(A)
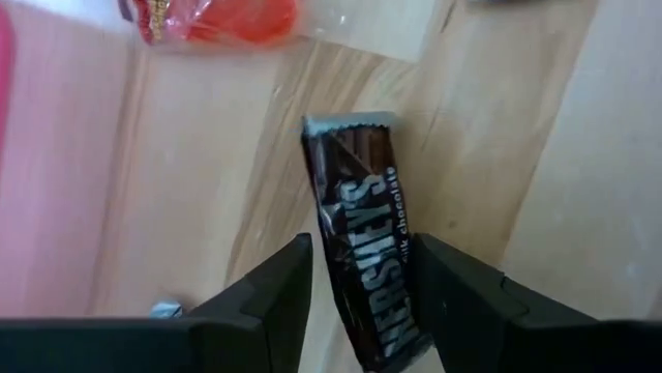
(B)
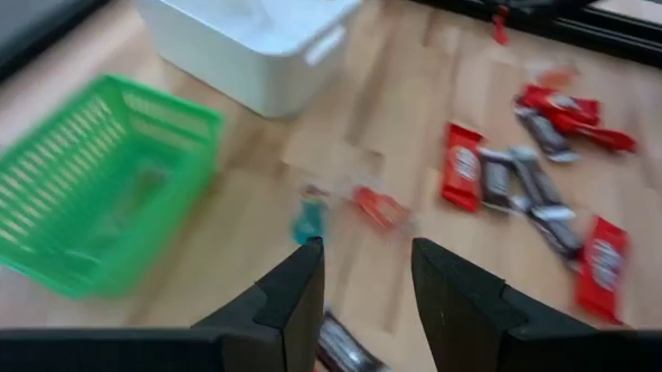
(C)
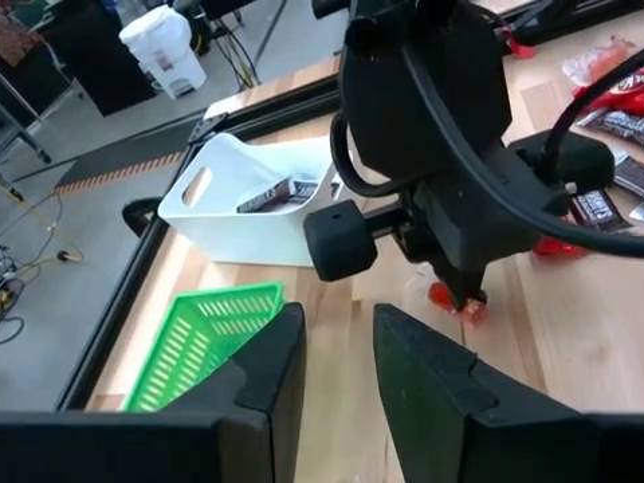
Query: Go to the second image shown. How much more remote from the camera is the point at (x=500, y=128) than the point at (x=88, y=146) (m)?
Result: 0.087 m
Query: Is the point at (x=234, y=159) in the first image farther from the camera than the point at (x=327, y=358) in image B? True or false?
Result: False
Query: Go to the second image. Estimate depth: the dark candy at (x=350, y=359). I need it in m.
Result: 0.233 m
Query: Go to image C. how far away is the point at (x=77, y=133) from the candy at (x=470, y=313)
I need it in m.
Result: 4.701 m
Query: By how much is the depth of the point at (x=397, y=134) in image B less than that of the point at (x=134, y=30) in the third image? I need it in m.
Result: 2.855 m
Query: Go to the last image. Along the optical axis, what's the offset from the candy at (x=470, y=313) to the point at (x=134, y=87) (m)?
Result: 3.489 m
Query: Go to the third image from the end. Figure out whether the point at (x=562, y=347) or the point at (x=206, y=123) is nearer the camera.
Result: The point at (x=562, y=347)
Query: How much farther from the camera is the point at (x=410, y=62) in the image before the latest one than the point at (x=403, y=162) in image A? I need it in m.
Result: 0.315 m
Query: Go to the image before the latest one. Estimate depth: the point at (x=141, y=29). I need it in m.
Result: 0.407 m
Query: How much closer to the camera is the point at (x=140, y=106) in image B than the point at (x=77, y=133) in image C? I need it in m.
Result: 3.837 m
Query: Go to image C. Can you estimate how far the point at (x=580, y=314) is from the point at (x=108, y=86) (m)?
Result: 4.327 m
